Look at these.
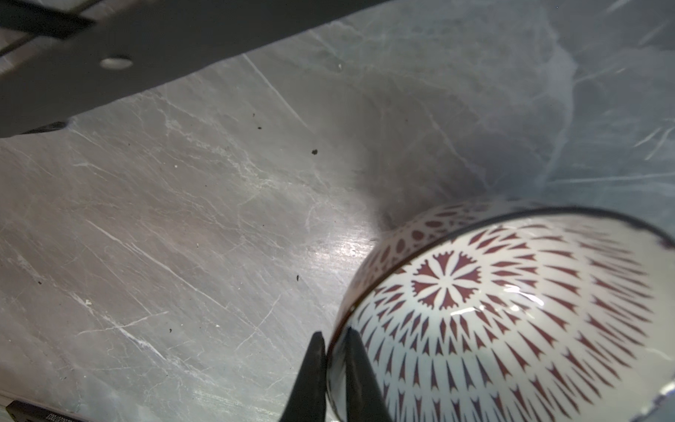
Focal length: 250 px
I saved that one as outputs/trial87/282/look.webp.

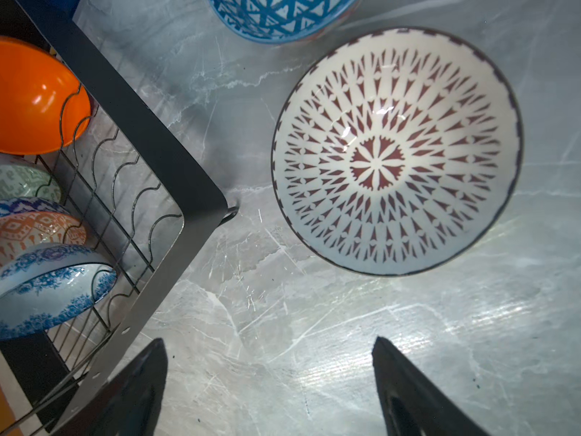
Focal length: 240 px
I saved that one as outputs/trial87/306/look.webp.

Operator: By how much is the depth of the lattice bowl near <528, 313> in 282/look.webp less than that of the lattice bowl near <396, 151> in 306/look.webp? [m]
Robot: 0.04
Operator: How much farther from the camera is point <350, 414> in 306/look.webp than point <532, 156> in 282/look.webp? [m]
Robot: 0.12
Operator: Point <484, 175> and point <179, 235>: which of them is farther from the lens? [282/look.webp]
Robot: point <179, 235>
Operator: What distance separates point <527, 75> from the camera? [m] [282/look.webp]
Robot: 0.10
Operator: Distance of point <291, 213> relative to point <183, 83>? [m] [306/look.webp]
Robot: 0.17
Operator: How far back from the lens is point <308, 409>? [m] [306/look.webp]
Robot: 0.24
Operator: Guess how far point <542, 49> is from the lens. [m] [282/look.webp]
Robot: 0.10
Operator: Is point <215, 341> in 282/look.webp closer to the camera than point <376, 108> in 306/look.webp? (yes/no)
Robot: no
